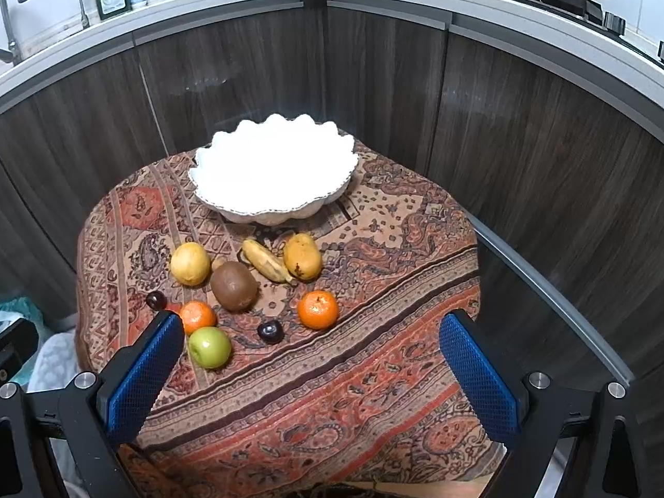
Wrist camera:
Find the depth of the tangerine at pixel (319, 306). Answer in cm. about 35.6 centimeters
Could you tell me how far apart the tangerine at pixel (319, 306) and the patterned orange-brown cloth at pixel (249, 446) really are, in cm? about 18.0 centimeters
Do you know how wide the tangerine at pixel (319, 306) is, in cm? about 4.7 centimeters
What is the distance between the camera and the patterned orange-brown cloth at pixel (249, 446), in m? about 0.270 meters
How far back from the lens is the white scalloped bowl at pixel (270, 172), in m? about 0.591 meters
